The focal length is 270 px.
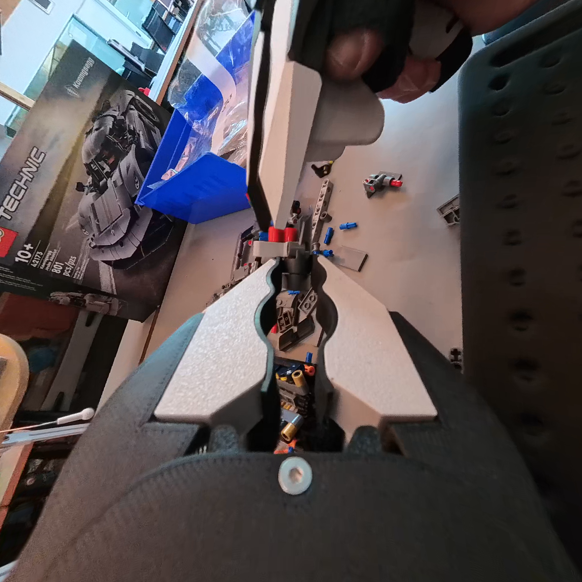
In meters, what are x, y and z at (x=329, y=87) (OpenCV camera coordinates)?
(0.018, -0.091, 0.119)

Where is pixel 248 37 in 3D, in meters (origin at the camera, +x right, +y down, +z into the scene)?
(-0.053, -0.321, 0.338)

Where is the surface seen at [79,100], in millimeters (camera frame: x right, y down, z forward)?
(-343, -313, 446)

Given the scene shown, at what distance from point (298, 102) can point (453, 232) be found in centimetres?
13.1

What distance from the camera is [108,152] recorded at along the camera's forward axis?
18.52 inches

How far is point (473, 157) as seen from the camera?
16.0 cm

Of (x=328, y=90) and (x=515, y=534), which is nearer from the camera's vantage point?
(x=515, y=534)

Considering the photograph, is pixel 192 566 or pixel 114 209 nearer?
pixel 192 566

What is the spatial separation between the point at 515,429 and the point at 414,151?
0.203 m

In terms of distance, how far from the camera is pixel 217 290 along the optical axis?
365 mm

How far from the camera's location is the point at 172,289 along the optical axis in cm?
50.3

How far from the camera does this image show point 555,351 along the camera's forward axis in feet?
0.362

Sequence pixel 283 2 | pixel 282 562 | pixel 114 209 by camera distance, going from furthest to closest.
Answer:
pixel 114 209 → pixel 283 2 → pixel 282 562

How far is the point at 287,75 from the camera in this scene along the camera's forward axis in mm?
102

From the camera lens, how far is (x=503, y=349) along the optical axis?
4.82 inches

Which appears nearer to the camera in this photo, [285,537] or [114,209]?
[285,537]

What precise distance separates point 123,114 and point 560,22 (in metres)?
0.593

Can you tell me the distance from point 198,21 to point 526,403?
517 mm

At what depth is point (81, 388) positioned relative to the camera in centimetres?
113.1

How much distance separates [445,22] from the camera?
138 mm

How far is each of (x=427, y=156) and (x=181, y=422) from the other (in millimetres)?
238

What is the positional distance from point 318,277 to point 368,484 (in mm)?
81

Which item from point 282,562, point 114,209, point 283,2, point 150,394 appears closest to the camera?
point 282,562
